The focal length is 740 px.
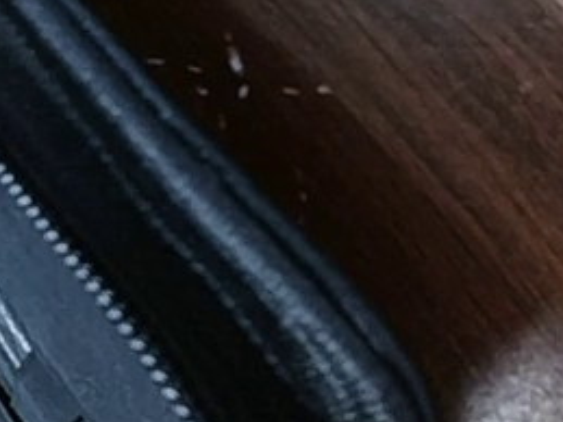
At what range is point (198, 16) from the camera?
0.120 meters

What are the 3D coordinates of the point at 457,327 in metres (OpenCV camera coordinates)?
(0.025, 0.017, 0.102)

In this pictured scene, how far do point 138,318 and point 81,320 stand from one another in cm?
5.9

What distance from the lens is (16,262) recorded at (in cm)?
13.5

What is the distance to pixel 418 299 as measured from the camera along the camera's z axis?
0.105m

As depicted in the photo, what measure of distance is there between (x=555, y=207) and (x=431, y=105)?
0.022 metres

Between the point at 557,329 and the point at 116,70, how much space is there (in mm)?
65

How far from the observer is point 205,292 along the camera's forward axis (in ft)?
0.254

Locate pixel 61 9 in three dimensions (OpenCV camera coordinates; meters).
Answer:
(-0.025, -0.023, 0.080)

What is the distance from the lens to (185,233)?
3.04 inches

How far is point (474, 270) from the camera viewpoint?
100 mm

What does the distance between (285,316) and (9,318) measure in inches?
3.55

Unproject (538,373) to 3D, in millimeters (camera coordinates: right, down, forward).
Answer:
(36, 22, 96)

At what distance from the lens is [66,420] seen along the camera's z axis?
0.465 ft

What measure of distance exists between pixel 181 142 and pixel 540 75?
0.047 metres

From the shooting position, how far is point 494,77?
9.4cm

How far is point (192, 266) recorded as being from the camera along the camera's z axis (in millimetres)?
77
